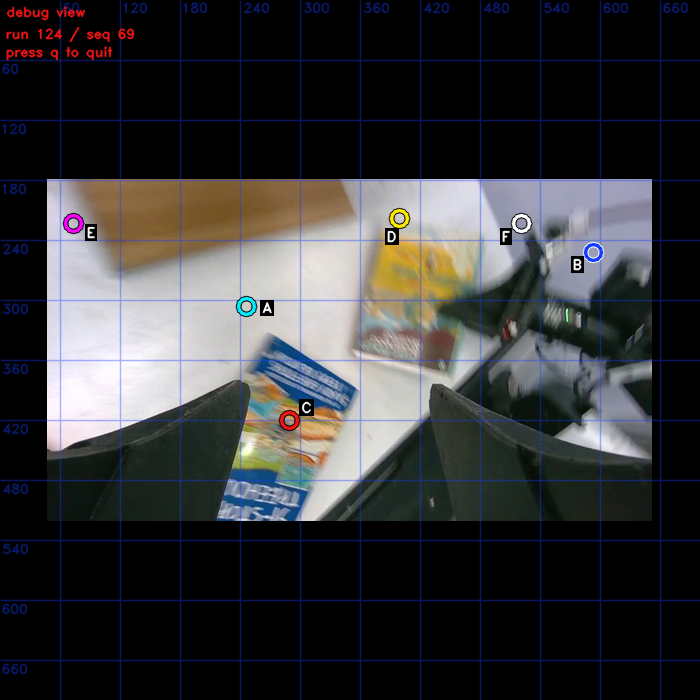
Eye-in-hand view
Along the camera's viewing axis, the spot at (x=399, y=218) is 483 mm out.
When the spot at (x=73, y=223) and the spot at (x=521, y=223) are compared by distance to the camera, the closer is the spot at (x=73, y=223).
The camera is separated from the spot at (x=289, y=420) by 346 mm.
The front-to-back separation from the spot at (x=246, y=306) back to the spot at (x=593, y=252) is 192 mm.
